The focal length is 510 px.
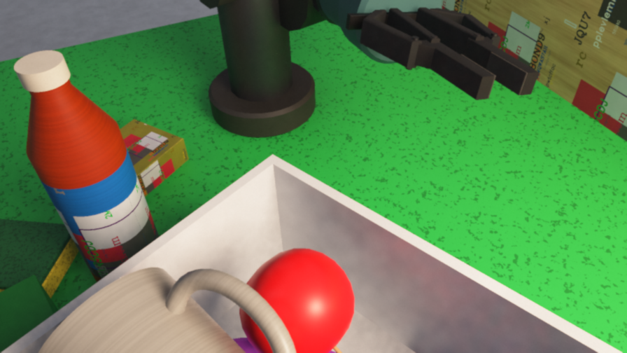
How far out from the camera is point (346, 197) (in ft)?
1.153

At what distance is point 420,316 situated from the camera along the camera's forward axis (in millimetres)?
357

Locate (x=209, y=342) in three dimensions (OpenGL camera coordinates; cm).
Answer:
(-4.9, -7.8, -23.9)

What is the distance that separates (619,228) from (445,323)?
0.247m

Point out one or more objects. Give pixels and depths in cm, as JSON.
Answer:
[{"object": "bottle", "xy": [84, 166], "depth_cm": 35.2}]

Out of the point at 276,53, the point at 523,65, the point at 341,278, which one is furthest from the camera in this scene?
the point at 276,53

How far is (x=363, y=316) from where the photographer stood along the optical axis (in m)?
0.415

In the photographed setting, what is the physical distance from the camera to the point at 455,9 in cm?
77.6

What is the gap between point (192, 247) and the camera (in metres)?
0.349

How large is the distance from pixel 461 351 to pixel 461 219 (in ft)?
0.559

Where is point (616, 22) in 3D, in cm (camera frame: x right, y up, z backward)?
(32.2, 16.3, -53.7)

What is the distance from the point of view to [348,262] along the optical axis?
0.385 meters

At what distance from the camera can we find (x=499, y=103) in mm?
631

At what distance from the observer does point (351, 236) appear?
36.1cm

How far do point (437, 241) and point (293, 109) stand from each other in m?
0.223

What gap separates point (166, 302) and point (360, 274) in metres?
0.174

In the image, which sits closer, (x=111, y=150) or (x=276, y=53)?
(x=111, y=150)

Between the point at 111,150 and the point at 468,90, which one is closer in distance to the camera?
the point at 468,90
